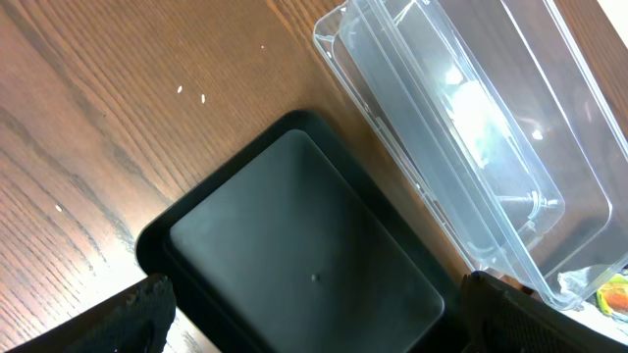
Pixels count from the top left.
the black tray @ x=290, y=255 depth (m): 0.301
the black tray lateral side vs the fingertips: left
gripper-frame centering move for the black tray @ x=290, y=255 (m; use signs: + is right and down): (-0.023, 0.127)
